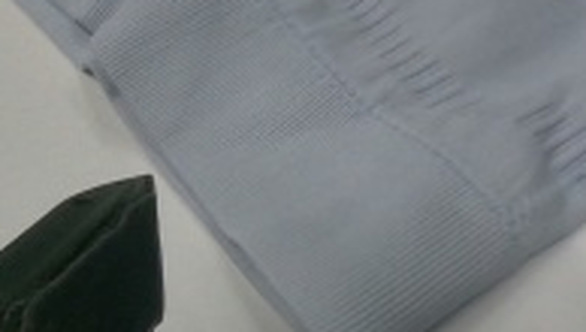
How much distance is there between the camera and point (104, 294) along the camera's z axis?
0.078 meters

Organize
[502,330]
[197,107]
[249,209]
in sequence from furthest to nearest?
1. [197,107]
2. [249,209]
3. [502,330]

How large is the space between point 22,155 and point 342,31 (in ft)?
0.345

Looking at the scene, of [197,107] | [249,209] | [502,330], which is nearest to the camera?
[502,330]

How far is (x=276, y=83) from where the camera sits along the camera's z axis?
0.199 meters

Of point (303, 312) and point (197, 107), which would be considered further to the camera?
point (197, 107)

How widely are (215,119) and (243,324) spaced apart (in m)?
0.064

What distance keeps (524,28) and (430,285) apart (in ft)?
0.343

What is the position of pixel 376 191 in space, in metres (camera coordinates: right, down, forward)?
(0.022, 0.007, 0.170)

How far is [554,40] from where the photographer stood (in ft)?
0.674

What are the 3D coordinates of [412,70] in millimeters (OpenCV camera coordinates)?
(37, -29, 199)

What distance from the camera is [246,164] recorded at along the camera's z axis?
0.186 m

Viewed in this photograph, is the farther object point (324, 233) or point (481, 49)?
point (481, 49)

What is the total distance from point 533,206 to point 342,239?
1.92 inches

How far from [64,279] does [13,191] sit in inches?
5.49

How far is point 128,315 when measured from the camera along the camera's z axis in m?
0.083

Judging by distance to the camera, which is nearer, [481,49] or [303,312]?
[303,312]

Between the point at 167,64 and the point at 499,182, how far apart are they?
10.3cm

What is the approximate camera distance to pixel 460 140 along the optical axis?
0.177 metres

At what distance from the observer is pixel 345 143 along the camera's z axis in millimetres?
184

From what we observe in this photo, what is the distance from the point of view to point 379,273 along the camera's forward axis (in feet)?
0.501

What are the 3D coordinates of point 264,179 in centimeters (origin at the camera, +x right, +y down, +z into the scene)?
(-0.7, 0.4, 18.1)

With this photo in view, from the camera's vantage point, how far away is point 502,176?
0.166 metres
